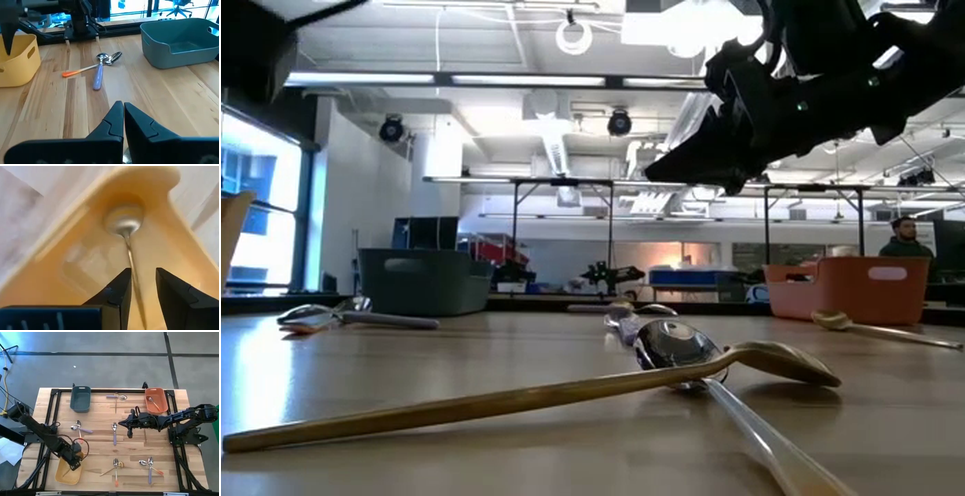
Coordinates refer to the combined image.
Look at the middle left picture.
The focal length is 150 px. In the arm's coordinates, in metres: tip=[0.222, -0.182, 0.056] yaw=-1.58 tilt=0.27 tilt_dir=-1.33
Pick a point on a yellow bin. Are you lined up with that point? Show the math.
Yellow bin: at (71, 264)
Going straight down, the gripper lands at: (125, 250)
Error right in the picture: about -0.061 m
Error up in the picture: about -0.013 m
Picture right, in the arm's axes = (cos(yaw), sin(yaw)) = (cos(-1.58), sin(-1.58)) = (-0.009, -1.000)
Picture up, in the arm's axes = (-sin(yaw), cos(yaw)) = (1.000, -0.009)
Move = error right * picture right + error up * picture up = -0.061 * (-0.009, -1.000) + (-0.013) * (1.000, -0.009) = (-0.012, 0.061) m
Target = tip + move = (0.222, -0.182) + (-0.012, 0.061) = (0.210, -0.121) m
Distance to move = sqrt((-0.012)^2 + 0.061^2) = 0.062 m
Lined up (within 0.02 m)? 0.062 >= 0.02, so no
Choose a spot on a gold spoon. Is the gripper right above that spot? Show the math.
Gold spoon: at (124, 219)
Going straight down, the gripper lands at: (125, 250)
Error right in the picture: about -0.003 m
Error up in the picture: about 0.036 m
Picture right, in the arm's axes = (cos(yaw), sin(yaw)) = (cos(-1.58), sin(-1.58)) = (-0.009, -1.000)
Picture up, in the arm's axes = (-sin(yaw), cos(yaw)) = (1.000, -0.009)
Move = error right * picture right + error up * picture up = -0.003 * (-0.009, -1.000) + 0.036 * (1.000, -0.009) = (0.036, 0.003) m
Target = tip + move = (0.222, -0.182) + (0.036, 0.003) = (0.258, -0.179) m
Distance to move = sqrt(0.036^2 + 0.003^2) = 0.036 m
Lined up (within 0.02 m)? 0.036 >= 0.02, so no
